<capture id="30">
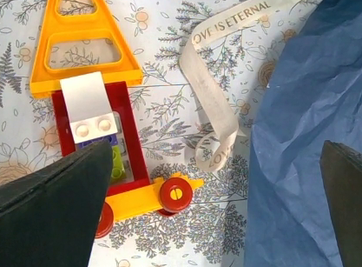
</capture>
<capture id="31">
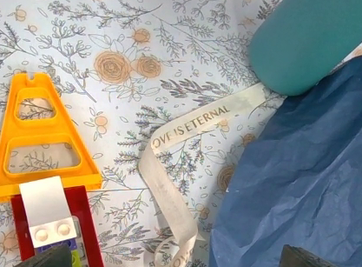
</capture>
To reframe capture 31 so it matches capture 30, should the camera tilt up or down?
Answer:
Down
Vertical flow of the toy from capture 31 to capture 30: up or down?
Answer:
Up
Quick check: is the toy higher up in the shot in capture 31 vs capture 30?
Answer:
No
